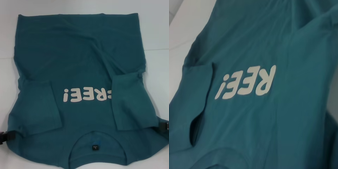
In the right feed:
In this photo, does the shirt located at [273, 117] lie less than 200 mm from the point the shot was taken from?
no
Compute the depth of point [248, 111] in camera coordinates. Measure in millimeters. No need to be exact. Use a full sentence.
The range from the camera to point [248, 111] is 357 mm.
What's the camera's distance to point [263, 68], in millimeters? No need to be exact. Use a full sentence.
Point [263, 68] lies at roughly 386 mm from the camera.
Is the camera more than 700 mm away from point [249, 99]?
no
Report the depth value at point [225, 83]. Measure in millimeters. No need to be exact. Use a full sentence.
The z-distance from the camera to point [225, 83] is 448 mm.
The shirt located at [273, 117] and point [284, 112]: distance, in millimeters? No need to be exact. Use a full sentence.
Measured in 3D, the distance from the shirt located at [273, 117] to point [284, 112] is 37 mm.
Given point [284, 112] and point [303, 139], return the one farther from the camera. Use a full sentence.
Of point [284, 112] and point [303, 139], the more distant from the viewpoint is point [284, 112].
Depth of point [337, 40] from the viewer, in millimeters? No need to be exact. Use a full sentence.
The camera's distance to point [337, 40] comes out to 277 mm.
